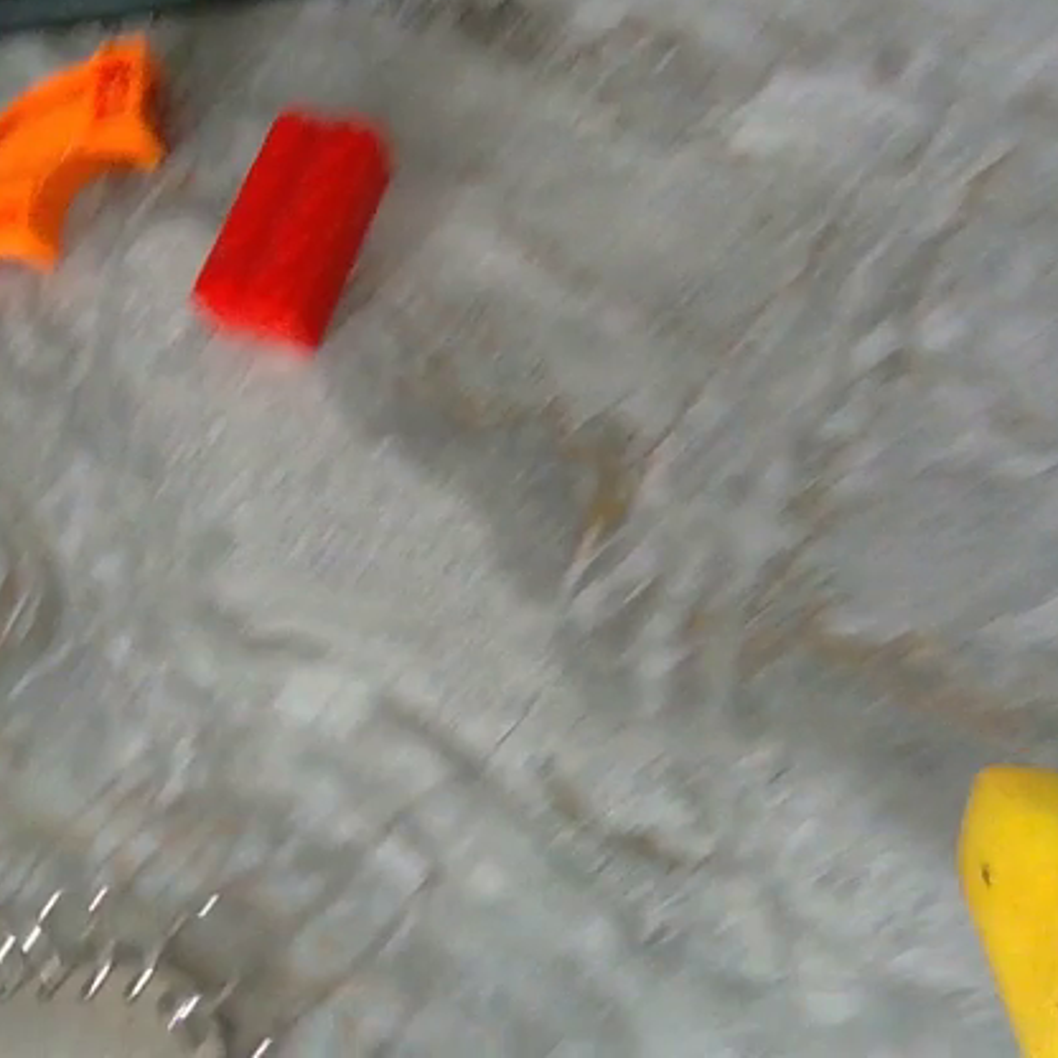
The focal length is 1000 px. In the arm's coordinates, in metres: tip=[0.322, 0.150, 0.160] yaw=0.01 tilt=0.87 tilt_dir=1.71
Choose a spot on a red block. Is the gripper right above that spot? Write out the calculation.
Red block: pixel (293, 232)
Where the gripper would land: (569, 863)
Error right in the picture ≈ -0.062 m
Error up in the picture ≈ 0.155 m
Picture right, in the arm's axes = (cos(yaw), sin(yaw)) = (cos(0.01), sin(0.01)) = (1.000, 0.010)
Picture up, in the arm's axes = (-sin(yaw), cos(yaw)) = (-0.010, 1.000)
Move = error right × picture right + error up × picture up = -0.062 × (1.000, 0.010) + 0.155 × (-0.010, 1.000) = (-0.064, 0.154) m
Goal = tip + move = (0.322, 0.150) + (-0.064, 0.154) = (0.258, 0.304) m
Distance to move = √((-0.064)² + 0.154²) = 0.167 m
Lined up (within 0.02 m)? 0.167 ≥ 0.02, so no
